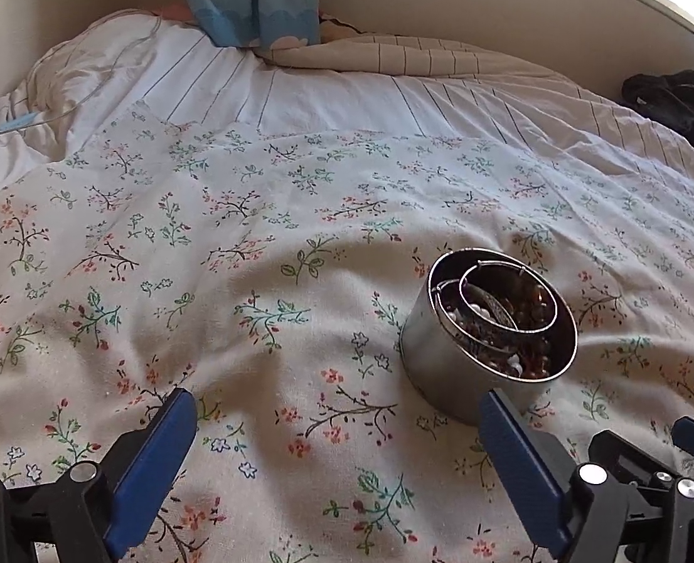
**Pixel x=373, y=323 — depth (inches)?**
Approximately 9.1 in.

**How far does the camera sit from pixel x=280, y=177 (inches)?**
Pixel x=280, y=177 sits about 14.9 in away.

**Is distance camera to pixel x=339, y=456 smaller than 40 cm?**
yes

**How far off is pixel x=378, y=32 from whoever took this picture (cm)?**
86.5 cm from the camera.

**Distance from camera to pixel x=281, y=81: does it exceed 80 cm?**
no

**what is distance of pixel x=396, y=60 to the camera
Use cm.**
73.0 cm or so.

